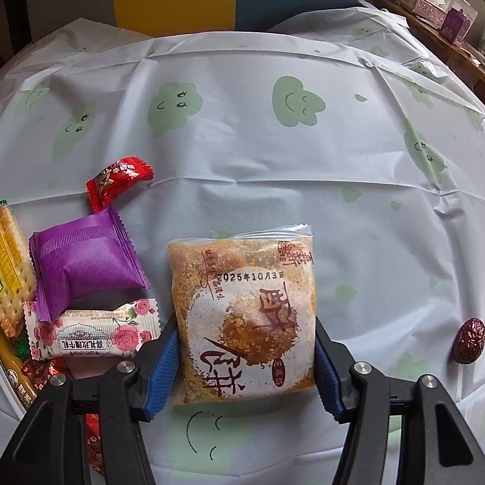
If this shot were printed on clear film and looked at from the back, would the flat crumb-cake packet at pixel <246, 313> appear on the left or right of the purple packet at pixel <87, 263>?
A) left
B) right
A)
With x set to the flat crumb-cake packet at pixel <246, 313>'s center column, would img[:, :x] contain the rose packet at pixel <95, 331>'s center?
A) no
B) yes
B)
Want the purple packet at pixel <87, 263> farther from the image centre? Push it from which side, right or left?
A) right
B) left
A)
